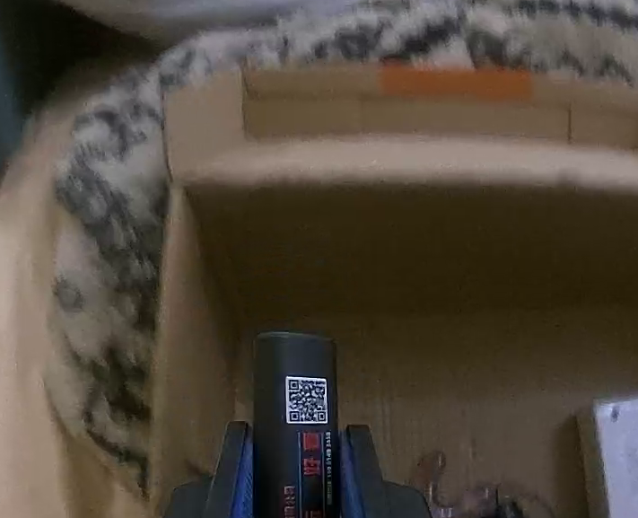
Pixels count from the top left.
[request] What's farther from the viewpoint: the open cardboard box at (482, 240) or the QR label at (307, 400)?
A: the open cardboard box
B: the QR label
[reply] A
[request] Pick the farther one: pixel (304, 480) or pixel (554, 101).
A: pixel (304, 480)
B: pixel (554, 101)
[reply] B
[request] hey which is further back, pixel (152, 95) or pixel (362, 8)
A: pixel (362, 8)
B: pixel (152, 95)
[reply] A
